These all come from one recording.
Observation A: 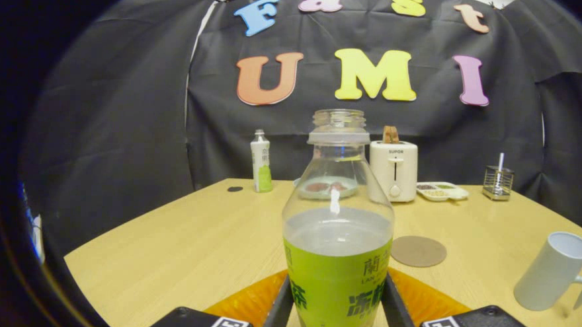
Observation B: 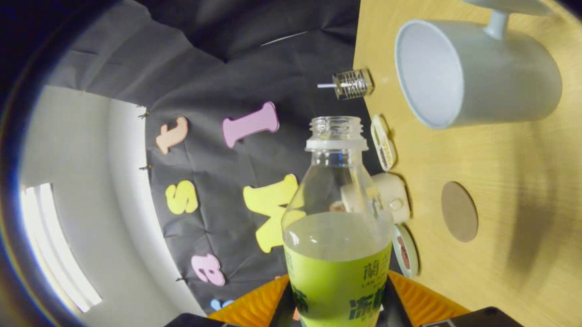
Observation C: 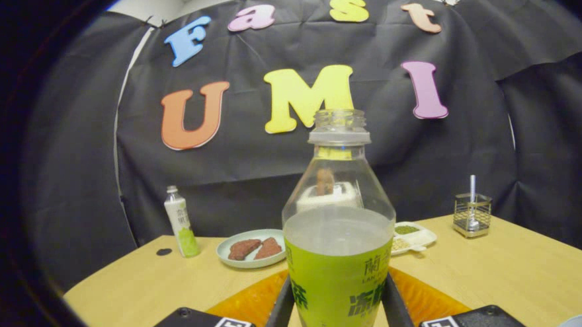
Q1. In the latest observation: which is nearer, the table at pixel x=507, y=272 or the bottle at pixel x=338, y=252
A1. The bottle.

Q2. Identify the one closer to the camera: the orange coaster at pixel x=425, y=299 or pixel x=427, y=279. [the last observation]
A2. The orange coaster at pixel x=425, y=299.

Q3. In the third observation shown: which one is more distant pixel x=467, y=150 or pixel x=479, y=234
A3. Pixel x=467, y=150.

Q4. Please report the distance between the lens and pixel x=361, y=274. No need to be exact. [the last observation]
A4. About 3 in.

